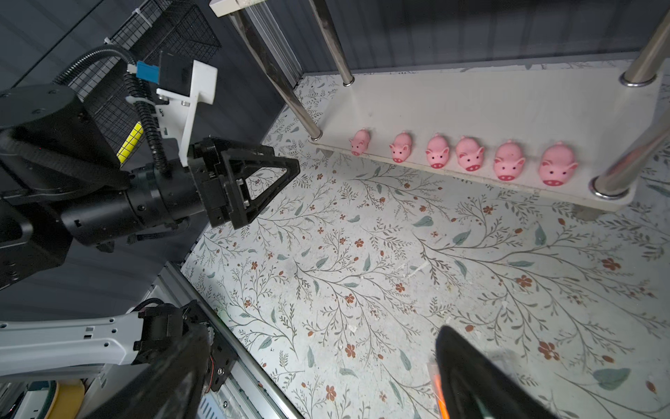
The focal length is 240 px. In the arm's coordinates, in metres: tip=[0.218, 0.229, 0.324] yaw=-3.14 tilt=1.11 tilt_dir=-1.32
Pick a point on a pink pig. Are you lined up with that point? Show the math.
Pink pig: at (557, 166)
Where the gripper would land if lowered straight down: (420, 360)
Offset right in the picture ≈ 0.206 m
Offset up in the picture ≈ 0.178 m
Picture right, in the arm's axes = (cos(yaw), sin(yaw)) = (cos(-3.14), sin(-3.14)) = (-1.000, -0.002)
Picture up, in the arm's axes = (-sin(yaw), cos(yaw)) = (0.002, -1.000)
Move = offset right × picture right + offset up × picture up = 0.206 × (-1.000, -0.002) + 0.178 × (0.002, -1.000) = (-0.206, -0.178) m
New position = tip + move = (0.218, 0.229) + (-0.206, -0.178) = (0.012, 0.051) m
Distance to move = √((-0.206)² + (-0.178)²) = 0.272 m
Lined up (within 0.02 m)? 0.272 ≥ 0.02, so no
